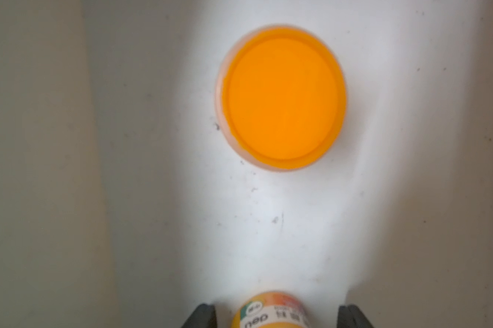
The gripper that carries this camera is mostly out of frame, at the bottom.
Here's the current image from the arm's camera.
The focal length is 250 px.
Prompt: To line the hand up with the small orange paint can at <281, 95>, how far left or right, and how far up or down in cm? Reply in plain English.
Response: You point straight at the small orange paint can at <281, 95> after moving 0.3 cm to the right and 7.7 cm up.

Prompt: Distance of the small orange paint can at <281, 95> from the lens in cm? Reply in plain English.
Response: From the lens, the small orange paint can at <281, 95> is about 6.5 cm away.

